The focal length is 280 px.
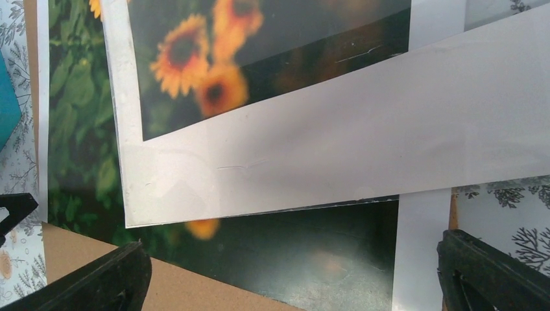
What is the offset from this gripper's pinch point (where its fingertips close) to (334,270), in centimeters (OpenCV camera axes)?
(2.3, 1.4, 2.4)

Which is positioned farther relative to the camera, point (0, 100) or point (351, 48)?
point (0, 100)

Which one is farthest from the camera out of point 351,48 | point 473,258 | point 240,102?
point 240,102

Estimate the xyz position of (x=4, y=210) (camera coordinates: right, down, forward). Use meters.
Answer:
(-0.236, 0.046, 0.239)

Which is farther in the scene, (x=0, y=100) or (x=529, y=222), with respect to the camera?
(x=0, y=100)

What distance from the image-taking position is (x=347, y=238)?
0.116 meters

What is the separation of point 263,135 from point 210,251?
70 mm

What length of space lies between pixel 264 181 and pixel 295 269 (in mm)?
43

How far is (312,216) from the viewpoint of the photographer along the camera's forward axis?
0.122 metres

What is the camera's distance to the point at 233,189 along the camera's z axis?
142 mm

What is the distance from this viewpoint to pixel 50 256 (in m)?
0.239

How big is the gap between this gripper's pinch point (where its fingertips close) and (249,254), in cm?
4.8

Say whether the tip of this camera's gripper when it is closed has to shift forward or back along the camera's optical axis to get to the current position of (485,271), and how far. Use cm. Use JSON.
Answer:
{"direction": "back", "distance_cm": 2.7}

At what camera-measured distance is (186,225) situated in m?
0.158

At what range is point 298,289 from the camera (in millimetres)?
128

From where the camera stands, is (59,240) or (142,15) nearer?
(142,15)

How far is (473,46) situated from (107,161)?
0.212 metres

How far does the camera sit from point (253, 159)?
137 mm

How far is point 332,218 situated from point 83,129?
19.3 cm

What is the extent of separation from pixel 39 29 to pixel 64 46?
44 mm

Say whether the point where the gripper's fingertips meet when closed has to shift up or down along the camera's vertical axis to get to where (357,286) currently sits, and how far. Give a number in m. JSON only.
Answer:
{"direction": "down", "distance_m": 0.020}

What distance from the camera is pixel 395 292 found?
10.9 cm

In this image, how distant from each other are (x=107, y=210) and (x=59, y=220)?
0.226ft

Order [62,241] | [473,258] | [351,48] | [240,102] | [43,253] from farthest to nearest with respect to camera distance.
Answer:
[43,253]
[62,241]
[240,102]
[351,48]
[473,258]

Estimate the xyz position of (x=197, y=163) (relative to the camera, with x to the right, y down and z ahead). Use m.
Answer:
(-0.043, 0.003, 0.152)

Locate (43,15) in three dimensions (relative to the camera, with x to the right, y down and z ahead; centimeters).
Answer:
(-19.1, -11.7, 22.7)

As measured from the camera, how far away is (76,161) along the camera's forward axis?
0.687ft
